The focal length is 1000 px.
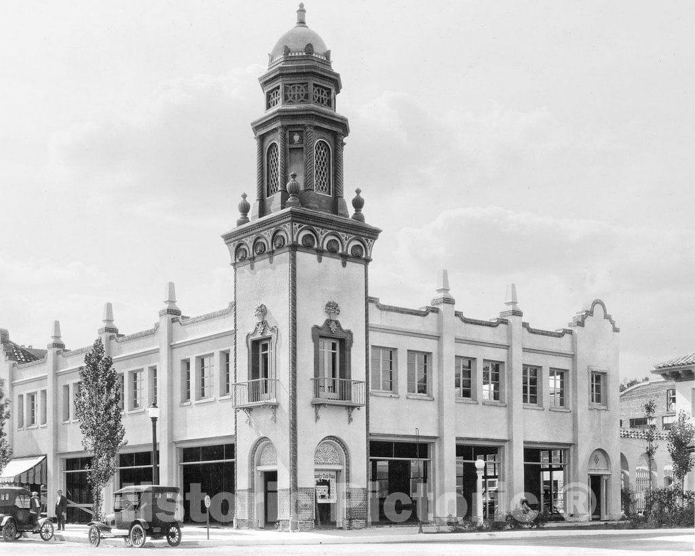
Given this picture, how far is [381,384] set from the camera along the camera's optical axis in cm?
3725

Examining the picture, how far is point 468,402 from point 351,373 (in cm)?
695

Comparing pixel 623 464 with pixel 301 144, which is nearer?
pixel 301 144

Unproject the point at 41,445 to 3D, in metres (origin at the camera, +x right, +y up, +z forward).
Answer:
(-15.60, -8.55, 51.16)

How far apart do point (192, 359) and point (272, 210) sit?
25.5 feet

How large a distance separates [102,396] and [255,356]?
26.2 ft

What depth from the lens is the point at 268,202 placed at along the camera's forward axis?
3675cm

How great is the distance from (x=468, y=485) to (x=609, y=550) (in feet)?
48.2

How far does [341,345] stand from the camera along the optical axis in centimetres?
3553

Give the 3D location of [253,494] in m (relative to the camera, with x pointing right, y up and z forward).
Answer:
(-3.28, -7.56, 35.03)

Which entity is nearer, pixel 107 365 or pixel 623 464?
pixel 107 365

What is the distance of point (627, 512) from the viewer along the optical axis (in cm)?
4591

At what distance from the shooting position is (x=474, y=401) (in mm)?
40406

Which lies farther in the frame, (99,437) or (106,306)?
(106,306)

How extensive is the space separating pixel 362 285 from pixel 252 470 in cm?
762

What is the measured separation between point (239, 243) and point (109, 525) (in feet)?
38.7

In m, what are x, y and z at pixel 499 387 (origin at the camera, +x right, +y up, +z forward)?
(6.32, -4.57, 41.88)

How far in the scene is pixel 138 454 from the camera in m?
43.9

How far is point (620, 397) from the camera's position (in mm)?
69375

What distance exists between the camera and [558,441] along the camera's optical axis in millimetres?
43344

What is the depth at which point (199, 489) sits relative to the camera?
39.8m
